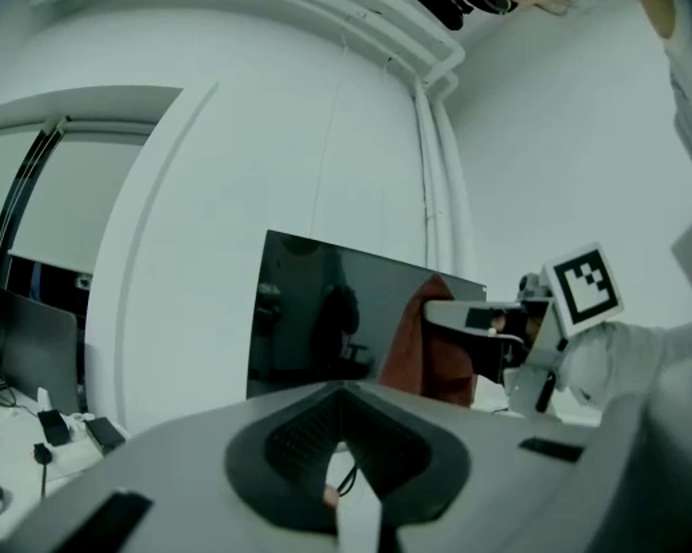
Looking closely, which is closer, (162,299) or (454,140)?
(162,299)

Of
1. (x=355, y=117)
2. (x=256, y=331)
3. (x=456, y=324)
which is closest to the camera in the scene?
(x=456, y=324)

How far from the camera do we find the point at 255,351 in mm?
286

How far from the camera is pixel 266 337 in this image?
295 millimetres

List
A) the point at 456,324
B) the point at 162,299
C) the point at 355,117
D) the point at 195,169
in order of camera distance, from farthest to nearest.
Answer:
1. the point at 355,117
2. the point at 195,169
3. the point at 162,299
4. the point at 456,324

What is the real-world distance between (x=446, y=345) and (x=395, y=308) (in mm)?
189

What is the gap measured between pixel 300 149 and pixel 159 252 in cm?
55.1

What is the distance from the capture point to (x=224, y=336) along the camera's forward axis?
1.473ft

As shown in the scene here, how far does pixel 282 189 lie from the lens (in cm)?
58.5

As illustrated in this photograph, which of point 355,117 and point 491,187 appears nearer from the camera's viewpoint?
point 355,117

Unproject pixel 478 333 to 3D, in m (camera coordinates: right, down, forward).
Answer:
(0.131, 0.056, 0.175)

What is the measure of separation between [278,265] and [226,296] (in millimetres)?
259

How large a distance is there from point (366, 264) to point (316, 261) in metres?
0.10

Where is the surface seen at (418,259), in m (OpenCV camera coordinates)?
(0.303, -0.074, 0.822)

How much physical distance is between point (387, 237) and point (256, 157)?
534mm

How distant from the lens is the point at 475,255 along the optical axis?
0.88 meters

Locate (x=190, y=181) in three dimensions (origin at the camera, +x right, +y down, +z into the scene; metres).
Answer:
(-0.438, -0.273, 0.456)

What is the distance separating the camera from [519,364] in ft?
0.49

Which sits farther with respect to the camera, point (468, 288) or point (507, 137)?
point (507, 137)

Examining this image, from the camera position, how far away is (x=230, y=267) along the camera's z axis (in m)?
0.48

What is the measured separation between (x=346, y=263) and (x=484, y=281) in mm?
816

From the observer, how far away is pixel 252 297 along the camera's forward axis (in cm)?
49.9

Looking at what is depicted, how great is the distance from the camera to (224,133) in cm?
51.7
